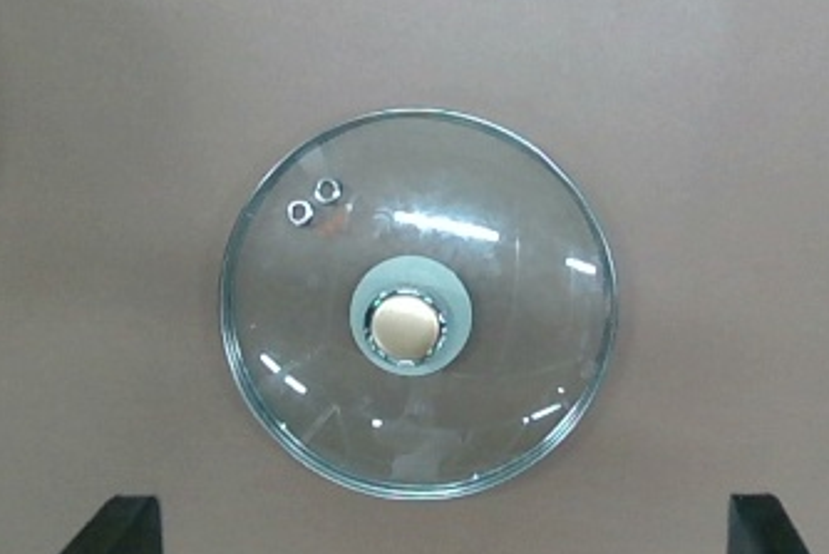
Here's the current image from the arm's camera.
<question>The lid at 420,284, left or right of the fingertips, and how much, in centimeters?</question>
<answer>4.2 cm to the left</answer>
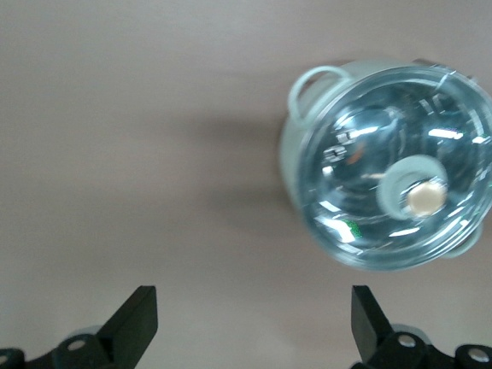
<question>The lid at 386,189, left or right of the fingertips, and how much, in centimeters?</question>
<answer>11.9 cm to the right</answer>
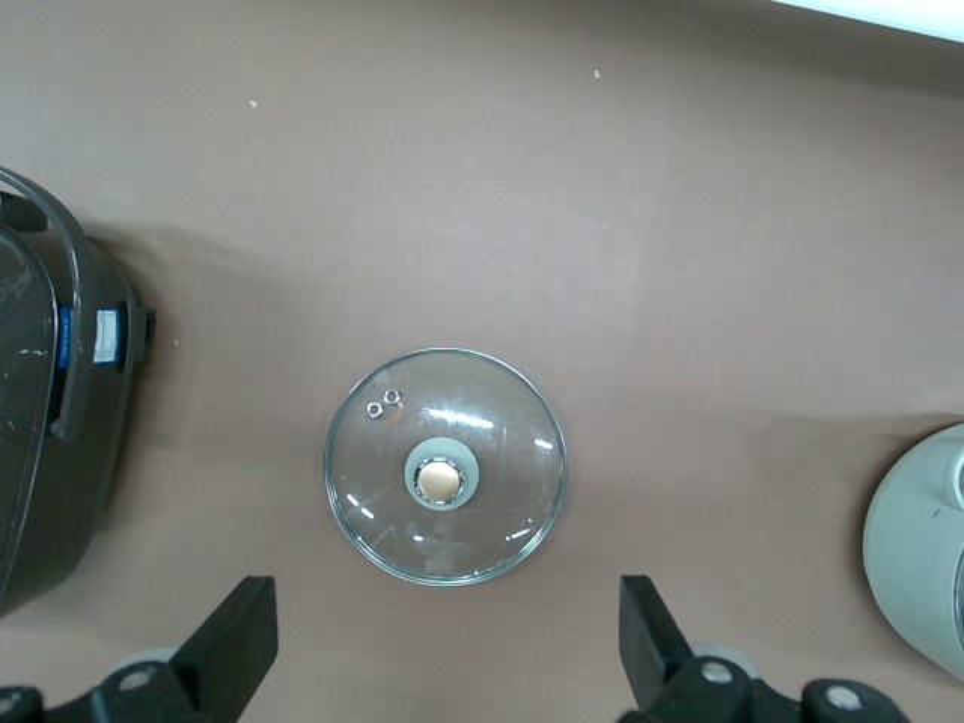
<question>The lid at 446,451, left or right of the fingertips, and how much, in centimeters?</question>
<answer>2.9 cm to the left</answer>
